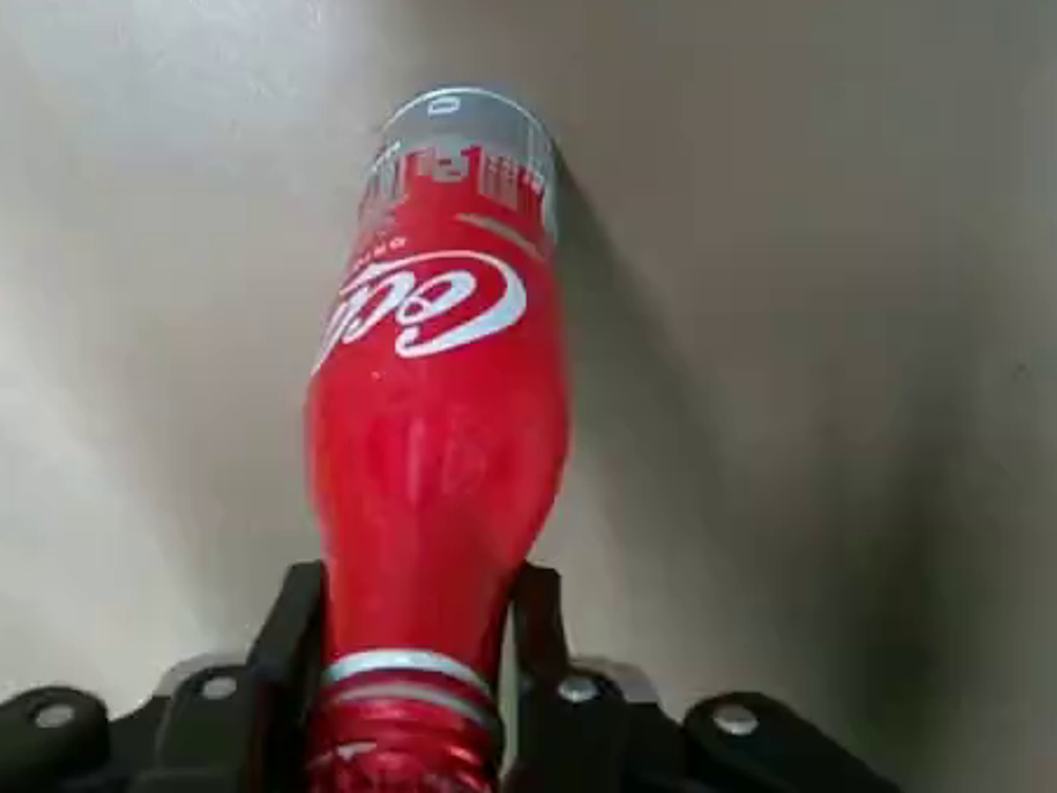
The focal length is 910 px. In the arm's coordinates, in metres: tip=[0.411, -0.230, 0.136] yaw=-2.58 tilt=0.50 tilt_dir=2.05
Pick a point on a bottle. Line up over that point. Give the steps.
Bottle: pixel (436, 412)
Where the gripper would land: (474, 208)
Gap right in the image ≈ 0.002 m
Gap up in the image ≈ 0.031 m (measured parallel to the ground, though from here the point appears below the landing spot)
Image right, in the arm's axes = (cos(yaw), sin(yaw)) = (cos(-2.58), sin(-2.58)) = (-0.846, -0.533)
Image up, in the arm's axes = (-sin(yaw), cos(yaw)) = (0.533, -0.846)
Move = gap right × image right + gap up × image up = 0.002 × (-0.846, -0.533) + 0.031 × (0.533, -0.846) = (0.015, -0.027) m
New position = tip + move = (0.411, -0.230) + (0.015, -0.027) = (0.426, -0.257) m
Length of the move = √(0.015² + (-0.027)²) = 0.031 m
Already lined up (within 0.02 m)? 0.031 ≥ 0.02, so no
